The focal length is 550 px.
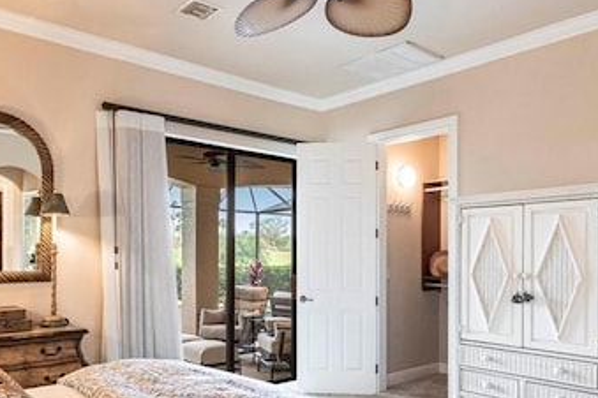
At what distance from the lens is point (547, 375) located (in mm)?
3247

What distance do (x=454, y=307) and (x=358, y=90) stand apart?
2338 millimetres

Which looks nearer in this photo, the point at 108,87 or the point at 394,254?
the point at 108,87

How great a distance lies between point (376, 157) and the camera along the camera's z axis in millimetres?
5093

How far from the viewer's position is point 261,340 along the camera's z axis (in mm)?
5122

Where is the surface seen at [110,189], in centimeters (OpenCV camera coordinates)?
(-136, -6, 387)

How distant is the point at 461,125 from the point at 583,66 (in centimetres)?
92

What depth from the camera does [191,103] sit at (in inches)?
180

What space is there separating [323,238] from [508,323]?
1981mm

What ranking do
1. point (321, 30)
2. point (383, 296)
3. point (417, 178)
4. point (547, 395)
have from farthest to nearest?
point (417, 178)
point (383, 296)
point (321, 30)
point (547, 395)

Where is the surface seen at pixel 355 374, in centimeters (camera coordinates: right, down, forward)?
(50, 159, 482)

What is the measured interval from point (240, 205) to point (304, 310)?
1148 mm

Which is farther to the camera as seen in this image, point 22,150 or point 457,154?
point 457,154

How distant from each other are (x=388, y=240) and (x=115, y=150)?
2902 mm

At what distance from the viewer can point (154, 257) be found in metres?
3.98

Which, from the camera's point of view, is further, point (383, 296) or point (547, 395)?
point (383, 296)

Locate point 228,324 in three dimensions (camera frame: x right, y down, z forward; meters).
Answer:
(-0.65, 1.16, 4.85)

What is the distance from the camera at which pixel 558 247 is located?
3.32 metres

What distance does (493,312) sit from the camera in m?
3.54

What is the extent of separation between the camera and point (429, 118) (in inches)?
187

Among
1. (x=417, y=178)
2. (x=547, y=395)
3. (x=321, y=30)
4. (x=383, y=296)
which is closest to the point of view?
(x=547, y=395)

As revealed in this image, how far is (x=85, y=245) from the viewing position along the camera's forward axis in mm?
3795

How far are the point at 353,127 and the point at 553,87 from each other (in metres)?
1.85
